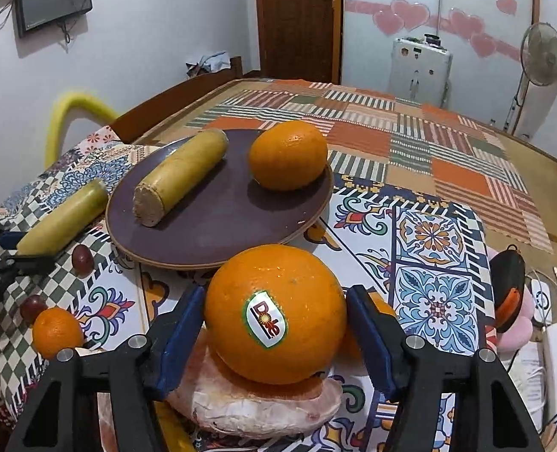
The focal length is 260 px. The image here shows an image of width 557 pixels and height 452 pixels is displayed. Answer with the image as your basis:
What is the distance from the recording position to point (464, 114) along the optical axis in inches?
58.28

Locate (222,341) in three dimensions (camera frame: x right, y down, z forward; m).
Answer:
(-0.022, 0.045, 0.095)

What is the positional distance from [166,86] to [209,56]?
401mm

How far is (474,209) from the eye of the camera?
480 mm

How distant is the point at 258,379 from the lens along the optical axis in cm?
9.5

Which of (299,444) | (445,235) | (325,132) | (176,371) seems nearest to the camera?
(176,371)

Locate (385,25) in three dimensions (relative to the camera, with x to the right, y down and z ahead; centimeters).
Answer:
(76.2, -140.6, 133.7)

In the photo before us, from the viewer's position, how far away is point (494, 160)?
648 mm

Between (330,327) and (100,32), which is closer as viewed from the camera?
(330,327)

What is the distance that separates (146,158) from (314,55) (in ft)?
8.37

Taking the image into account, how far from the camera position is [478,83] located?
50.22 inches

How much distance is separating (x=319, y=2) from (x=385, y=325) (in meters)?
2.71

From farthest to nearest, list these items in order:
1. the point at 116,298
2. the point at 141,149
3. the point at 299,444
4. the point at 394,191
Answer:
1. the point at 141,149
2. the point at 394,191
3. the point at 116,298
4. the point at 299,444

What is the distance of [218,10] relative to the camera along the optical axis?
1638 mm

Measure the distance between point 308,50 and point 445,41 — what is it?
135.3 cm

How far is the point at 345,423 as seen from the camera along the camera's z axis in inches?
3.97

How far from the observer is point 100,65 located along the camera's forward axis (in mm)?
959

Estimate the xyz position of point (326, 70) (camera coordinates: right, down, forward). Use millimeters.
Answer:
(481, -1518, 2237)

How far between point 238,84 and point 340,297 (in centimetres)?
126.5

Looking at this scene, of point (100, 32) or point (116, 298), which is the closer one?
point (116, 298)

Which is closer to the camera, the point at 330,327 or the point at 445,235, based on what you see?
the point at 330,327

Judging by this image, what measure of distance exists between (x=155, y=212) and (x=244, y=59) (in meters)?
2.70

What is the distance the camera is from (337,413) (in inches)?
4.14
